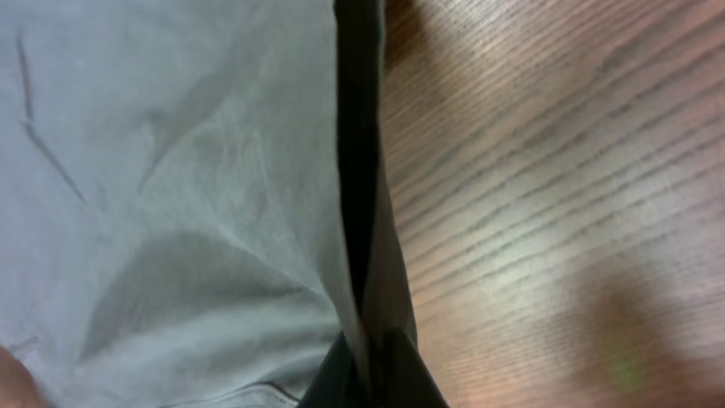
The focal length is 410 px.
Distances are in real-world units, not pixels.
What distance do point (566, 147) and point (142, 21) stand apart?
210mm

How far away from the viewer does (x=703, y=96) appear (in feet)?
0.488

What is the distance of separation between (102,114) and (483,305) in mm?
244

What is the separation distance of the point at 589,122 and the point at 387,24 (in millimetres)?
94

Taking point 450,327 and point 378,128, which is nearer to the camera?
point 378,128

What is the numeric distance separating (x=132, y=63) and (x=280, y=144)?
9.2 cm

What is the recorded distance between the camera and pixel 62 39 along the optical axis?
22.4cm

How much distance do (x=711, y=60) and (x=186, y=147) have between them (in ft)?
0.788

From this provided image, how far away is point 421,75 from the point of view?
178mm

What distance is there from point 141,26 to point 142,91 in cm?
3.4

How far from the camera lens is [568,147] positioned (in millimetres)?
172

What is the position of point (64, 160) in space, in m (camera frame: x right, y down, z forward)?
(-0.193, -0.029, 0.266)

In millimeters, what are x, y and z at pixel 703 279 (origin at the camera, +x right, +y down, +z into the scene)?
(155, 34, 180)

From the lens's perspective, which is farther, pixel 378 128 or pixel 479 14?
pixel 378 128

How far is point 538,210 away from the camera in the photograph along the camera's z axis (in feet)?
0.622

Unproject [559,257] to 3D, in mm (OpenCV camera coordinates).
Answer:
(97, 27, 197)

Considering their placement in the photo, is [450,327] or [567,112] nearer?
[567,112]

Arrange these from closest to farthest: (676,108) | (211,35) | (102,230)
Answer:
1. (676,108)
2. (211,35)
3. (102,230)

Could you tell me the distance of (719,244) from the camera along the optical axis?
0.171 metres

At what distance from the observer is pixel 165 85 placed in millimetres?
214

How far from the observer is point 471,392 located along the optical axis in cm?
25.9

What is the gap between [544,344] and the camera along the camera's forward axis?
0.224 metres

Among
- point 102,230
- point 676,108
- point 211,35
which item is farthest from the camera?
point 102,230
